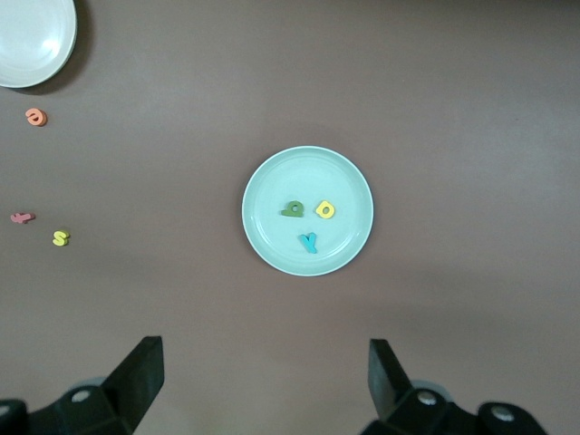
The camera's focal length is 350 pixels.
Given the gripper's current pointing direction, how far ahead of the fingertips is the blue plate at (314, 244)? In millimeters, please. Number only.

392

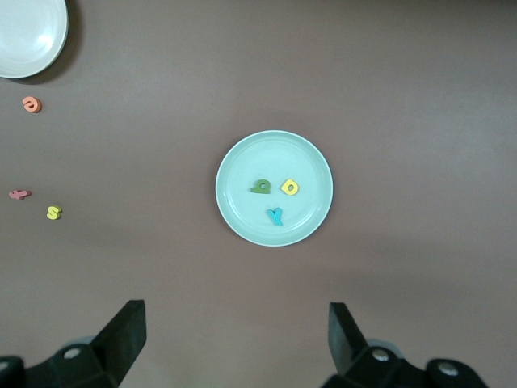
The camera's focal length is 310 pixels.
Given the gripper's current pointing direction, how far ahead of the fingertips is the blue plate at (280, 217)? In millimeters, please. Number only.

391

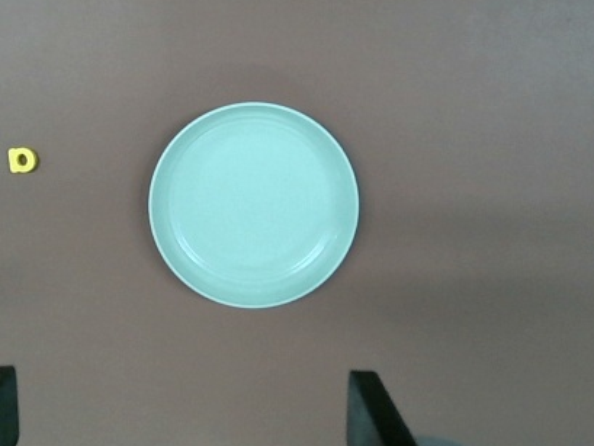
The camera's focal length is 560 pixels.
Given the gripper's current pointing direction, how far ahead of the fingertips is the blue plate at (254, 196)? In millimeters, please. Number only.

388

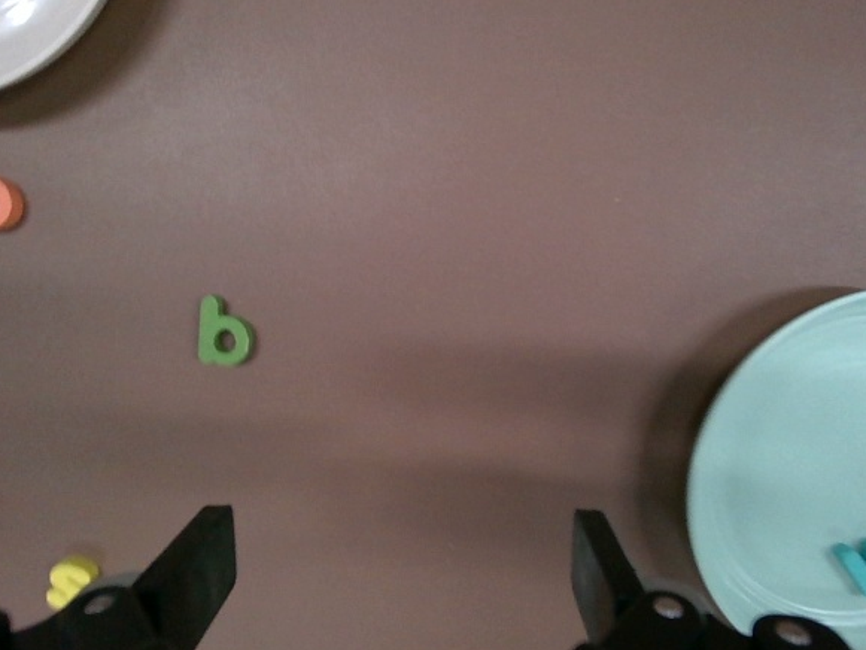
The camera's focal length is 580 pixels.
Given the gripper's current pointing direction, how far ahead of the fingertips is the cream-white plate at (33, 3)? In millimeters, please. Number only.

114

